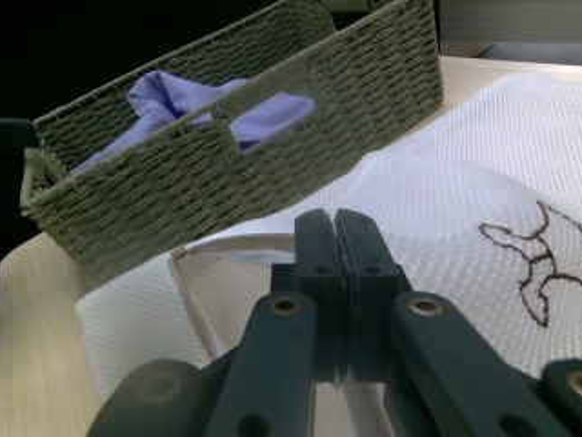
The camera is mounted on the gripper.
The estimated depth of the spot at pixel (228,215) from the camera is 33.9 centimetres.
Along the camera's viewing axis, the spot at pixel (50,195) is 26.4 centimetres out.
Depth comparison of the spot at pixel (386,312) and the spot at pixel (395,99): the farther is the spot at pixel (395,99).
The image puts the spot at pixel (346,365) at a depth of 7.8 centimetres.
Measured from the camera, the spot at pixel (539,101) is 35.6 centimetres away.
